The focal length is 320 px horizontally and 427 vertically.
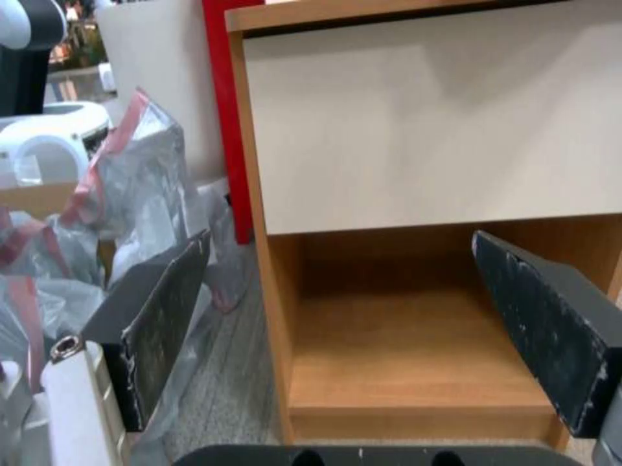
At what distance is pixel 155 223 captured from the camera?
632 mm

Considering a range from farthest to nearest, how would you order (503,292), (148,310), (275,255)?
(275,255), (503,292), (148,310)

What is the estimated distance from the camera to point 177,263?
0.337 feet

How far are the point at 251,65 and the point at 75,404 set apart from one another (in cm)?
25.6

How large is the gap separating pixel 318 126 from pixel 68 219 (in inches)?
25.30

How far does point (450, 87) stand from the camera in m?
0.27

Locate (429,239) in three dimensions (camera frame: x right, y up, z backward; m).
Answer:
(0.242, -0.013, -0.645)

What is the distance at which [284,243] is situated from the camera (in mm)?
441

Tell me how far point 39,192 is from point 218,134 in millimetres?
427

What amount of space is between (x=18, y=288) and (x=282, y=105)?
0.38 metres

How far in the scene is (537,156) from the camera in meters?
0.29

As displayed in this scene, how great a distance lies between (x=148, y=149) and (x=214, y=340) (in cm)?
31.6

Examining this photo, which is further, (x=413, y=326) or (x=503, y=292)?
(x=413, y=326)

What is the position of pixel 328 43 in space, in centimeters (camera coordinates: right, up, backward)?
(1.5, 11.8, -26.6)

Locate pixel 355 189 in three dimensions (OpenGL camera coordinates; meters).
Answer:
(0.044, 0.031, -0.315)

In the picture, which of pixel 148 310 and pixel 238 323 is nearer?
pixel 148 310

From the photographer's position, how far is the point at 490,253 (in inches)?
4.39

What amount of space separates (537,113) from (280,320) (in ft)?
1.04

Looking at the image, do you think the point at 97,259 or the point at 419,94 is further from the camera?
the point at 97,259

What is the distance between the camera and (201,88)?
862 mm

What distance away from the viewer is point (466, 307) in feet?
1.77

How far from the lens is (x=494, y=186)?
302 millimetres

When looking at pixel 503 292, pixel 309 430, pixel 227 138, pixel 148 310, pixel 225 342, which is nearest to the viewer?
pixel 148 310
